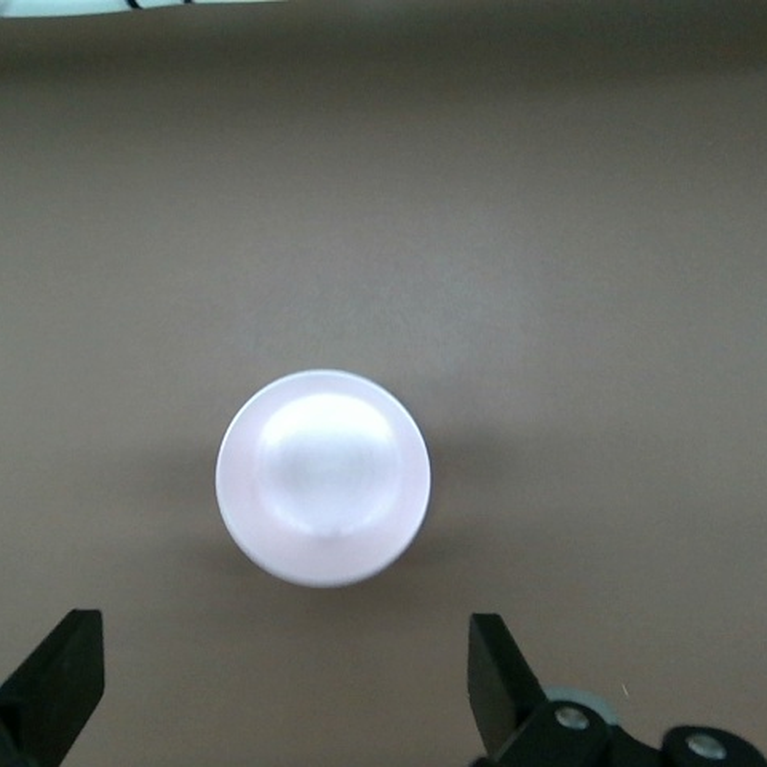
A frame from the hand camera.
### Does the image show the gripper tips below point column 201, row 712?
No

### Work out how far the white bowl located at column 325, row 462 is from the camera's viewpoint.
38.7 cm

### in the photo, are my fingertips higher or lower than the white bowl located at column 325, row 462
Lower

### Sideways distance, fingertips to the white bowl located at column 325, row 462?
Right 0.8 cm

